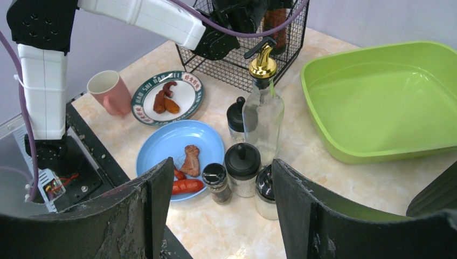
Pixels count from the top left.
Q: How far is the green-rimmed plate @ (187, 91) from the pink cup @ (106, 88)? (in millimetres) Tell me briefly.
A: The green-rimmed plate @ (187, 91) and the pink cup @ (106, 88) sit about 208 mm from each other.
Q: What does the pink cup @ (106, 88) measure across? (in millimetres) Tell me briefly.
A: The real width of the pink cup @ (106, 88) is roughly 76 mm.
